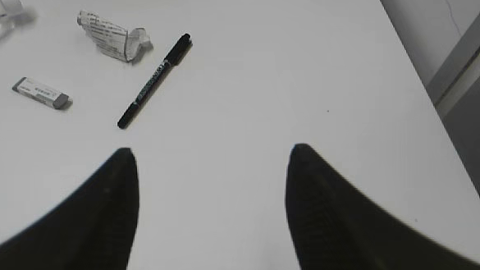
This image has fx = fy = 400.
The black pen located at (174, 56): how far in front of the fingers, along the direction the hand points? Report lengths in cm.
31.9 cm.
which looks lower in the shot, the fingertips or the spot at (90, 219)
The spot at (90, 219).
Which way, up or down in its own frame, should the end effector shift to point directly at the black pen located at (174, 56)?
Down.
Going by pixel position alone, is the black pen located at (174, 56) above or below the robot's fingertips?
Above.
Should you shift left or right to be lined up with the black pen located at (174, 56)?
Left.
